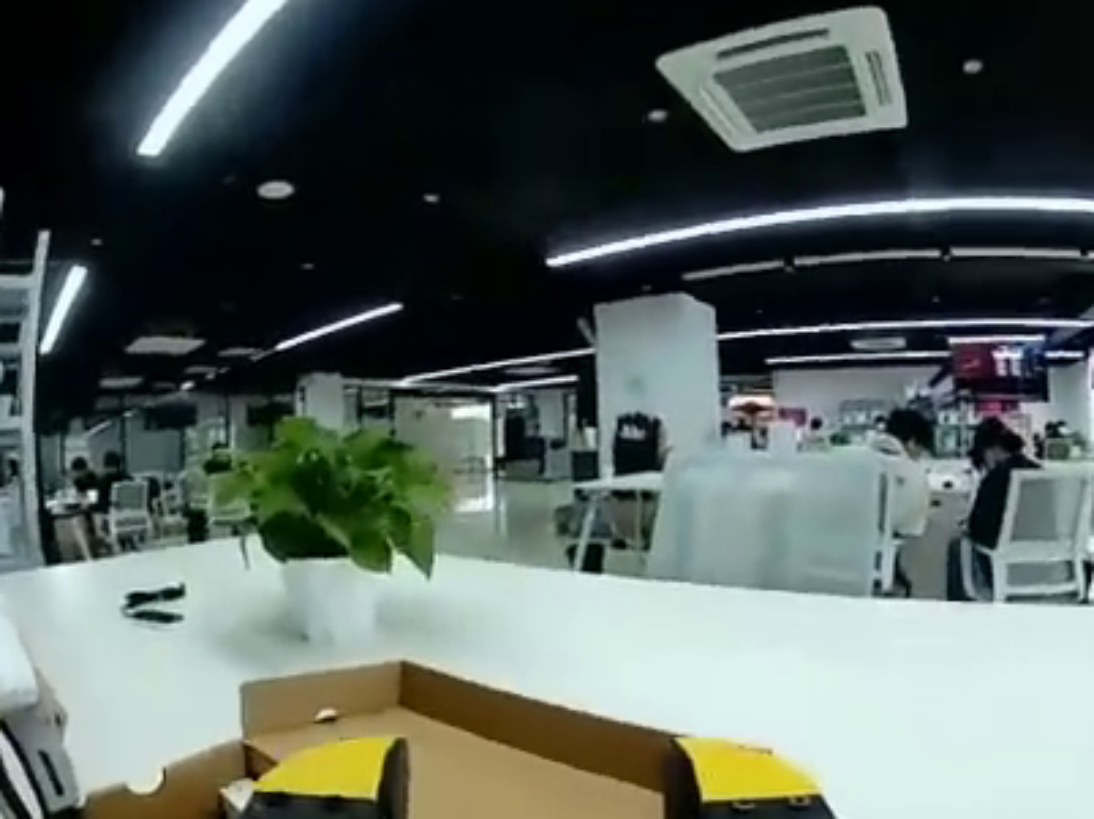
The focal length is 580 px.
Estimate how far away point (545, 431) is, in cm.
512.8
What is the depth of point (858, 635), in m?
0.676
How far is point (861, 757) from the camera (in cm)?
39.2
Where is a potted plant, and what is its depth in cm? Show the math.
Position in the image: (341, 504)
Opposite edges: (276, 557), (428, 461)
Size in the image = √((428 − 276)² + (557 − 461)²) = 180 px
Actual size ≈ 25.7 cm
Distance = focal length × actual size ÷ size in the image = 580 × 25.7 ÷ 180 = 82.8 cm
